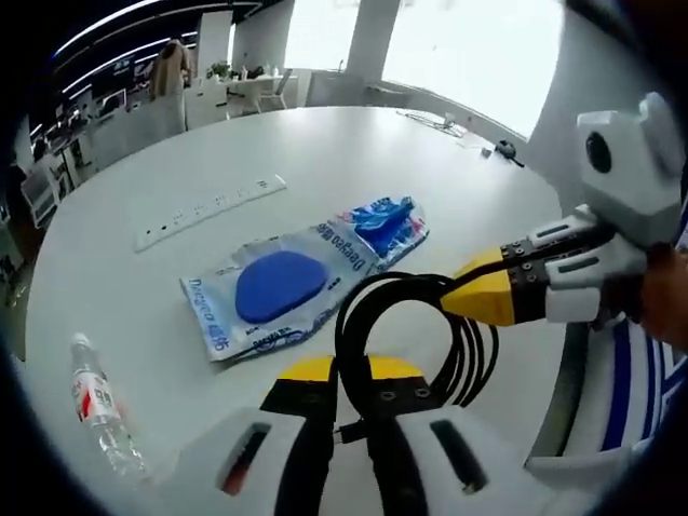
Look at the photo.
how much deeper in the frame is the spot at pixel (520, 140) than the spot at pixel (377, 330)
1.10 m.

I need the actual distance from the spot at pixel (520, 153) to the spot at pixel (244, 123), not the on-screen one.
2.09 m.

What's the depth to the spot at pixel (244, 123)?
0.66 m.

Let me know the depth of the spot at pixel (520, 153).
1.39 m.

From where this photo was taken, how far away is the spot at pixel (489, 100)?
1.38 m.

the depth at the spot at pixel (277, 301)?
0.23 m.

